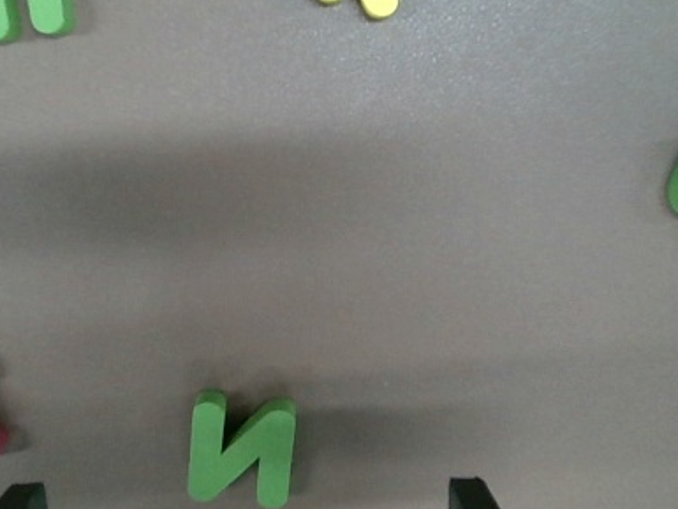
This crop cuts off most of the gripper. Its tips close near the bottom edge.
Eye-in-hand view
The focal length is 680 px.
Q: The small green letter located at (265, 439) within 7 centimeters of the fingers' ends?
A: yes
